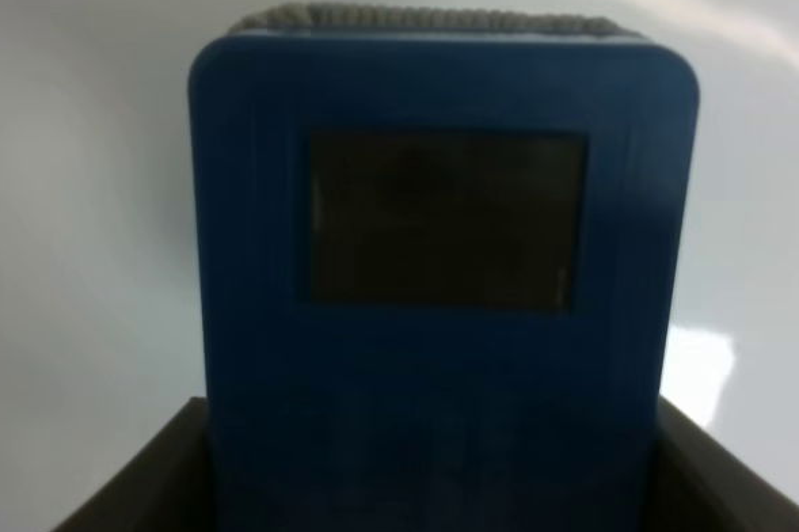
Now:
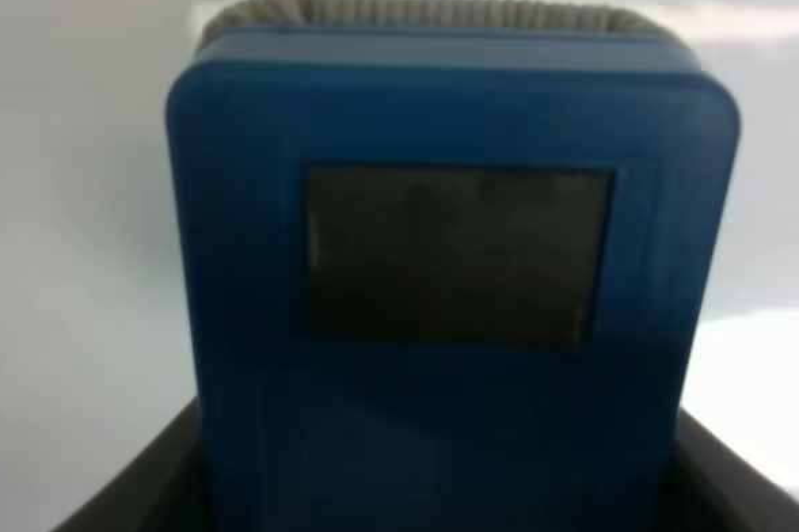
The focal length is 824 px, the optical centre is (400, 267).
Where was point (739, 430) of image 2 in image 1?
out of view
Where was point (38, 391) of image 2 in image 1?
[45, 196]
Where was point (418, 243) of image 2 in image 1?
moved
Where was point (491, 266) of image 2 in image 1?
moved
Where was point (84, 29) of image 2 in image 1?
out of view
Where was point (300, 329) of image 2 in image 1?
moved
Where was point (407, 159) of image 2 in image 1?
moved
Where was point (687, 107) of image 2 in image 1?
moved
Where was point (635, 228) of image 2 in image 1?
moved
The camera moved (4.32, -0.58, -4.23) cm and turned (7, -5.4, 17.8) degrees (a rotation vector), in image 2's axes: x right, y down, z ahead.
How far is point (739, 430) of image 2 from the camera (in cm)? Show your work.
Same point in image 1: out of view, so can't triangulate
Depth by eye ~ 24.2 cm
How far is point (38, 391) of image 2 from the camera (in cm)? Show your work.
Same point in image 1: (45, 196)
Lens distortion: small
Corrected for the turn = (45, 196) rotated by (-7, 5.4, -17.8) degrees = (142, 393)
Shift in x = 142 - 38 = 104 px
Pixels from centre = 142 - 400 = -258 px
Depth = (focal length * move right - pixels from centre * move ahead) / shift = (824 * 4.32 - (-258) * (-4.23)) / 104 = (3559.68 - 1091.34) / 104 = 2468.34 / 104 = 23.7 cm
